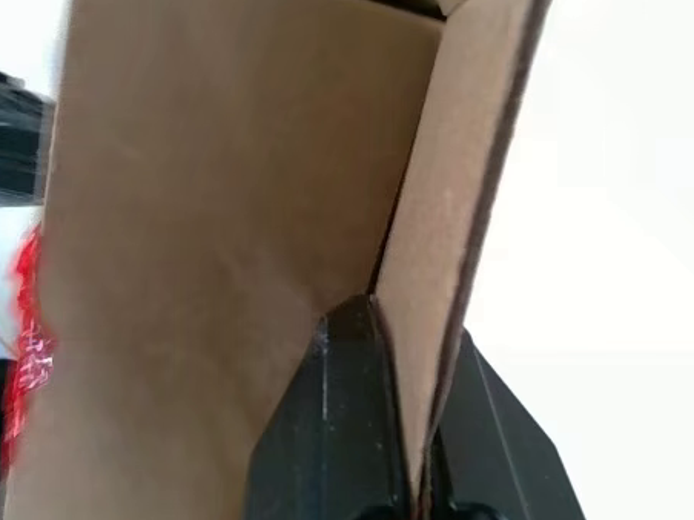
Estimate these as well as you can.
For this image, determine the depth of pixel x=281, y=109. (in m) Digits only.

0.09

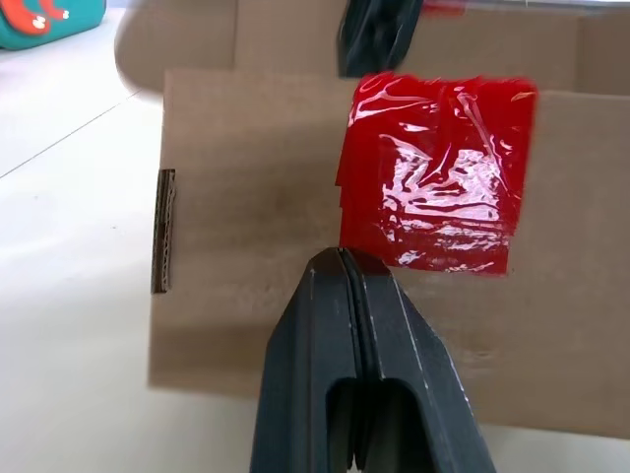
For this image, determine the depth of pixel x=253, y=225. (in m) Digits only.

0.10

